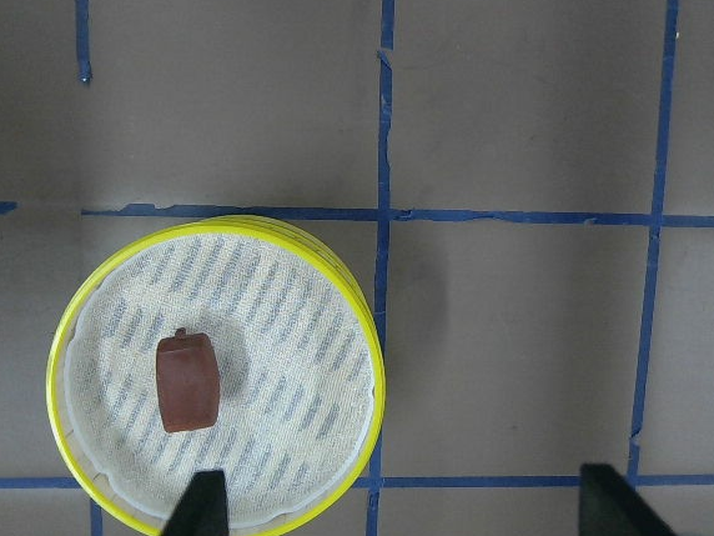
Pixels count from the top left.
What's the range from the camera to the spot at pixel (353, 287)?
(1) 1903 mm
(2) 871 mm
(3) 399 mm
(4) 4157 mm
3
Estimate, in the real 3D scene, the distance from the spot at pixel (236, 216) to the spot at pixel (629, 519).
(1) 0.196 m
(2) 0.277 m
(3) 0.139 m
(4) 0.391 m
4
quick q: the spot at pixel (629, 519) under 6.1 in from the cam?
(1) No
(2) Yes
2
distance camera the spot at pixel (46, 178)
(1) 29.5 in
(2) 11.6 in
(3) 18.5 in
3
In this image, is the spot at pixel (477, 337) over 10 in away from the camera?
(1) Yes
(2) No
1
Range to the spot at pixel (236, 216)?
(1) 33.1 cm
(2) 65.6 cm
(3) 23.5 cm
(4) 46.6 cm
4
